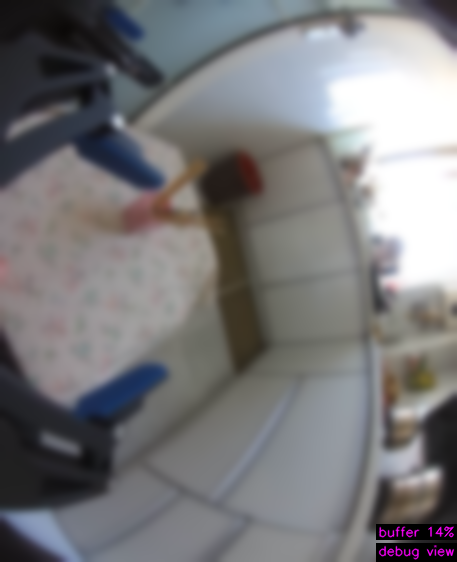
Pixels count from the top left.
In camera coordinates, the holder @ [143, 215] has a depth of 439 millimetres.
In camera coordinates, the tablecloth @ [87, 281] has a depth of 378 millimetres.
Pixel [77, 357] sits 325 millimetres from the camera.
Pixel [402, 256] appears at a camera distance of 1325 millimetres.
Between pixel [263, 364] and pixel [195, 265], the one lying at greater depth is pixel [263, 364].
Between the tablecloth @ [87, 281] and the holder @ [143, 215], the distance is 187 millimetres.
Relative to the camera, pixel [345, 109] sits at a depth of 692 millimetres.
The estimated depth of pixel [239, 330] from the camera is 1265 millimetres.
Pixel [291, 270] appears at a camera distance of 1268 millimetres.
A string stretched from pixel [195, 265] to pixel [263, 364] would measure 795 millimetres.
